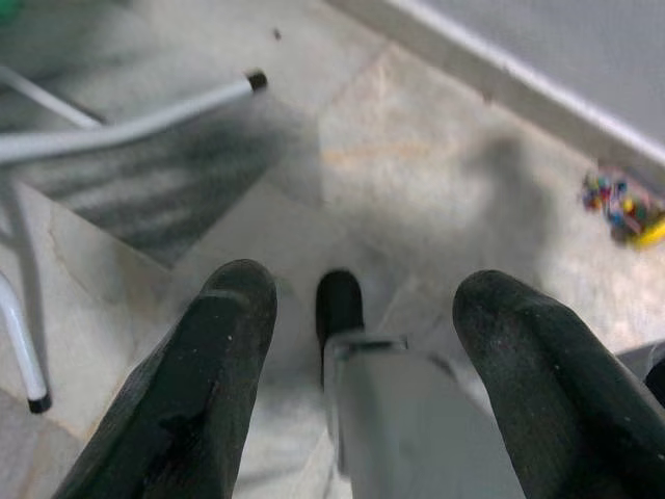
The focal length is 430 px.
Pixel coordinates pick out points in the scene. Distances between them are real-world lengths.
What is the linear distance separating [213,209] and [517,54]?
0.479m

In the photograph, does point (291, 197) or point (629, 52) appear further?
point (291, 197)

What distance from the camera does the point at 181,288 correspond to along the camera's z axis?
64.0cm

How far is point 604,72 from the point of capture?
1.644 feet

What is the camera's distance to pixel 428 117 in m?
0.661

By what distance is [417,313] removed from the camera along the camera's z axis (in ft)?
2.138

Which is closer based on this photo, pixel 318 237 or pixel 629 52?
pixel 629 52

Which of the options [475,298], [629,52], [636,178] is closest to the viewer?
[475,298]

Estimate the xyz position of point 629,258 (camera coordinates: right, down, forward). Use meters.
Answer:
(0.454, 0.010, 0.657)

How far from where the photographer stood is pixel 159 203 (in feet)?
2.113

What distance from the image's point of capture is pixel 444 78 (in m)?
0.662

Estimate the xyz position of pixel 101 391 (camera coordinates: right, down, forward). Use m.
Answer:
(-0.353, 0.208, 0.629)

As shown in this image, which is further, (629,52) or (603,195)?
(603,195)

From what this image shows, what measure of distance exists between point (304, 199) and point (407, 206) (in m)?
0.159

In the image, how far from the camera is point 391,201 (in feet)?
2.157

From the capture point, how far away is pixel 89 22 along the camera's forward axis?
698mm

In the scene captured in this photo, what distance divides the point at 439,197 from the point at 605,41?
280mm

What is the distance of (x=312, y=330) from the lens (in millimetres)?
646

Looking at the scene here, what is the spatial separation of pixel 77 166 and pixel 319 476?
0.597m

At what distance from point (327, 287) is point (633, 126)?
46.9 cm

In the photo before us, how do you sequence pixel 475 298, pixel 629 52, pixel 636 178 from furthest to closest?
pixel 636 178 → pixel 629 52 → pixel 475 298

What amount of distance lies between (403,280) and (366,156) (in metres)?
0.200

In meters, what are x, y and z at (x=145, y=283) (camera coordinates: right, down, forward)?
(-0.290, 0.048, 0.639)
